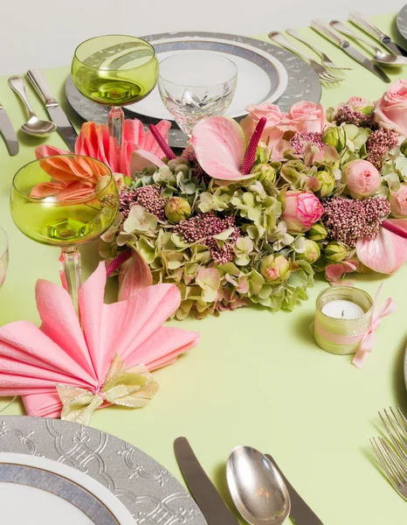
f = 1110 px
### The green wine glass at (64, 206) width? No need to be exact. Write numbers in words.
Ten centimetres

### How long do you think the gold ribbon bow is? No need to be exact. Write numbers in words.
Eight centimetres

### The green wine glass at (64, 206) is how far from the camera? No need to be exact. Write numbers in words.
Ninety-seven centimetres

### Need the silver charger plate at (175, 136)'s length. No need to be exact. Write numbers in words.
Thirty centimetres

